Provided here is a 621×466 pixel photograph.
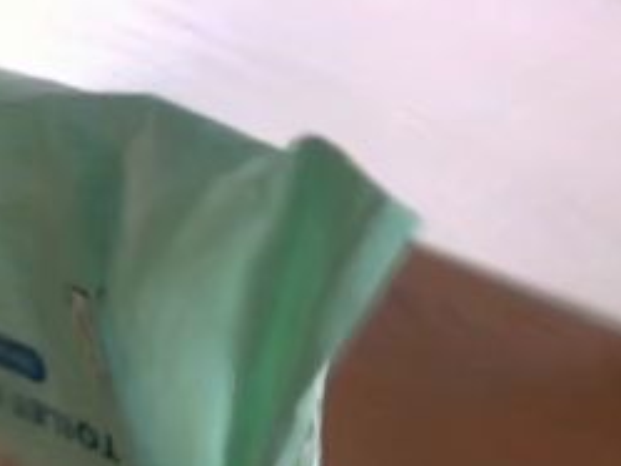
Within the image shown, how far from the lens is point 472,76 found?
0.748m

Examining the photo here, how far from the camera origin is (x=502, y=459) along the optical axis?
0.887m

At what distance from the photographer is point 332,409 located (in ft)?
2.519

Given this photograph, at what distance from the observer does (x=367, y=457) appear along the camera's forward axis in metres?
0.768

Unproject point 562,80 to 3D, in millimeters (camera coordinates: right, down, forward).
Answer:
(217, -131, 765)

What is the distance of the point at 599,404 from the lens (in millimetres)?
1048

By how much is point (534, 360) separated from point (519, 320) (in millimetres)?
52

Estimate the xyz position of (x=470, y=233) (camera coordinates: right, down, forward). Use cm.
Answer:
(17.8, 0.2, 96.6)

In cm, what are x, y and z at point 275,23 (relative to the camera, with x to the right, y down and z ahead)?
(-3.1, -16.8, 67.6)

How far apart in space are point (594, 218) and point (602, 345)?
23.8 centimetres

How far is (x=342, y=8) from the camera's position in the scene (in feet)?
2.203

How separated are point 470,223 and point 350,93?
26.6cm

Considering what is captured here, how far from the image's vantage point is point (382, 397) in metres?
0.816

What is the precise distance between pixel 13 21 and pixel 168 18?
125 millimetres

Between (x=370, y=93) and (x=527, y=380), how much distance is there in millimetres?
423

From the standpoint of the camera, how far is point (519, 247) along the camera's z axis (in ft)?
3.283

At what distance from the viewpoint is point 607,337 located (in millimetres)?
1131
